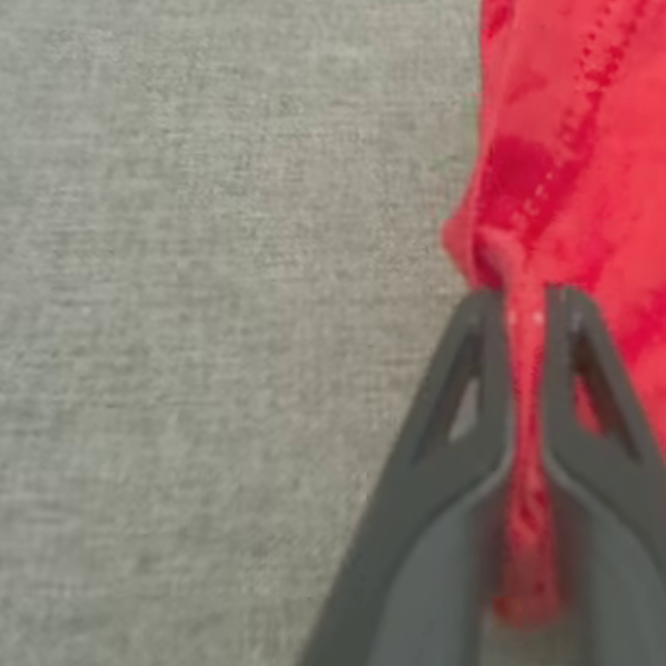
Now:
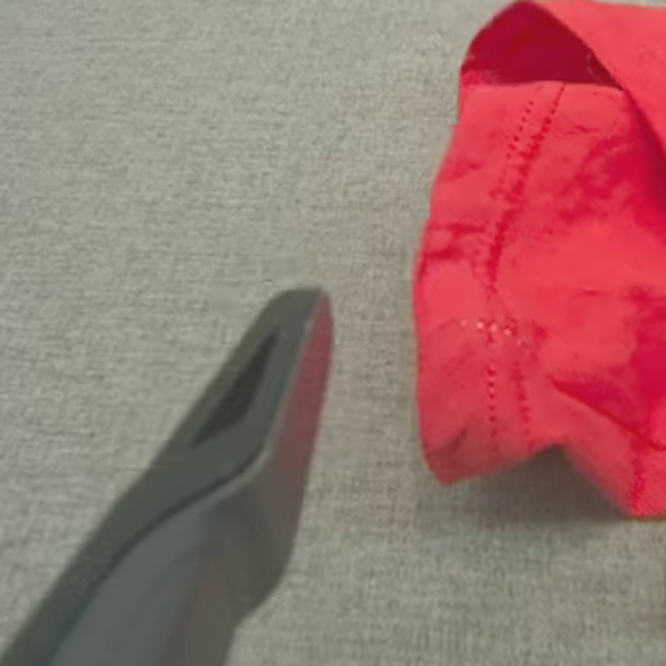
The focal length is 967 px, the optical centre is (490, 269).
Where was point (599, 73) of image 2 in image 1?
moved
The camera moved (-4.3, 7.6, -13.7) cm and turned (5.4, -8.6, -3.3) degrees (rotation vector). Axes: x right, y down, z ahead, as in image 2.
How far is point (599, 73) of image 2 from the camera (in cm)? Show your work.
In image 1: it moved, so can't triangulate
Depth by eye ≈ 22.0 cm
